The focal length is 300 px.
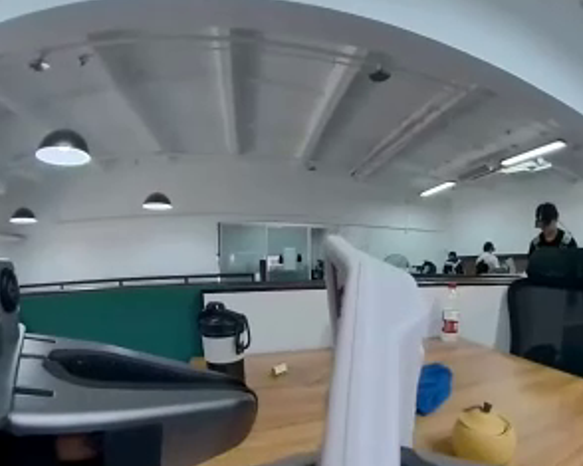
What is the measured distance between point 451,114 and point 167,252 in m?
5.520

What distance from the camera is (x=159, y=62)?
365.9cm

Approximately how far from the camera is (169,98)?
4.438 metres

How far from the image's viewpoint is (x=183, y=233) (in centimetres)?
610.7

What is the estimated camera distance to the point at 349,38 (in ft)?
4.418

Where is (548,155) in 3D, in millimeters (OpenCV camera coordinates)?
(3855, -1456, 3661)

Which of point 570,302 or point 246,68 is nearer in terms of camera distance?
point 570,302

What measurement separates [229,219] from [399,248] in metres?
3.509

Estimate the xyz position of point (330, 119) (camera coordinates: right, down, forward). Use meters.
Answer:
(0.557, -1.804, 4.786)

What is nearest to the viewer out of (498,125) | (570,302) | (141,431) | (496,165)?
(141,431)

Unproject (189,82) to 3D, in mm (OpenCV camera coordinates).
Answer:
(-1423, -2051, 4107)

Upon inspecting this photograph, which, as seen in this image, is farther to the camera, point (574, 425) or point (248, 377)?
point (248, 377)

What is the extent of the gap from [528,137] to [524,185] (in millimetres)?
1028

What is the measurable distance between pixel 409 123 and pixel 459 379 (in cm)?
455.9

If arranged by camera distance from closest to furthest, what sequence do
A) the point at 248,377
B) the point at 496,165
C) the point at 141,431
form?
the point at 141,431, the point at 248,377, the point at 496,165

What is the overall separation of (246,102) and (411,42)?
3736 millimetres

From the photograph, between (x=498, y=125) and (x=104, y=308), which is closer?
(x=104, y=308)

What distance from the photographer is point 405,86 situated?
144.32 inches

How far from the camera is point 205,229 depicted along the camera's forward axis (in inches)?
242.85

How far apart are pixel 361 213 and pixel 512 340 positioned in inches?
214.78

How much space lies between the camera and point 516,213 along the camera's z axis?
4535 mm

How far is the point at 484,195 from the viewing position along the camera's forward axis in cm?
524.5

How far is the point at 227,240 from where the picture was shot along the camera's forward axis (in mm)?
6199
